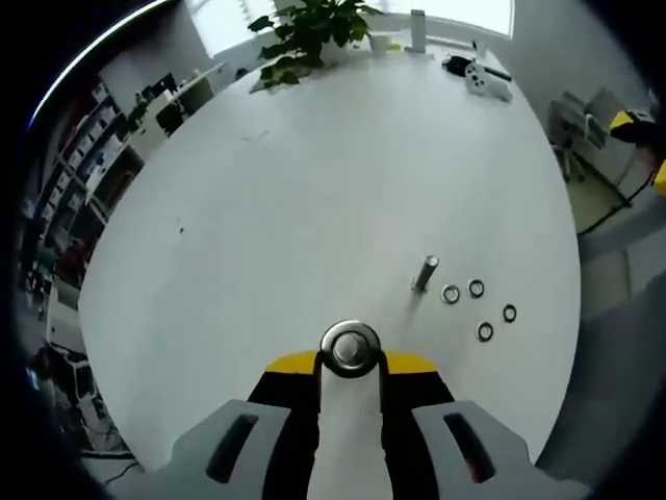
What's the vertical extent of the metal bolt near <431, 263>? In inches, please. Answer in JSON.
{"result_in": 2.4}
